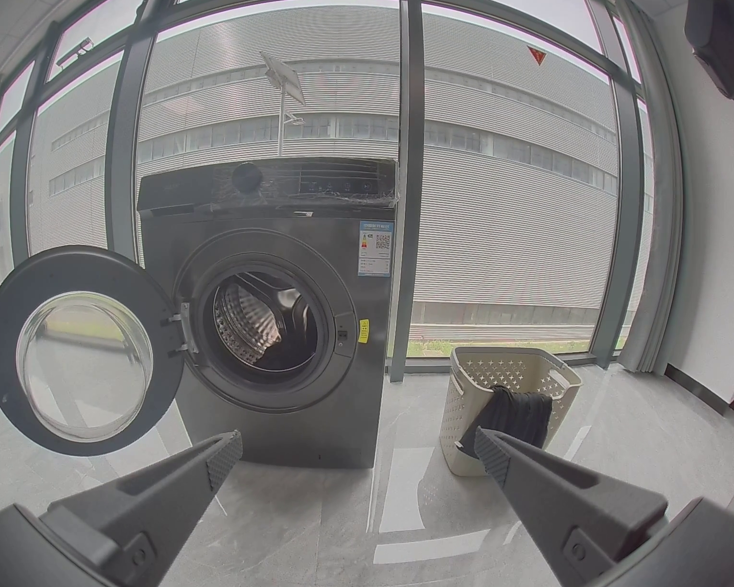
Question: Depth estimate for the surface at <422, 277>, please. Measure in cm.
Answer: Close to 118.6 centimetres.

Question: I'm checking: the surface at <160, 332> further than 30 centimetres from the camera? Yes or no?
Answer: Yes.

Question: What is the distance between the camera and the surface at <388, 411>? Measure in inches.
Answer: It's roughly 37.9 inches from the lens.

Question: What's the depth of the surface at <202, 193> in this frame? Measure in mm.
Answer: Roughly 437 millimetres from the viewpoint.

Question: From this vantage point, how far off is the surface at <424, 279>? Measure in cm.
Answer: Roughly 118.8 centimetres.

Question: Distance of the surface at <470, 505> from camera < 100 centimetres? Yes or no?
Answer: Yes.

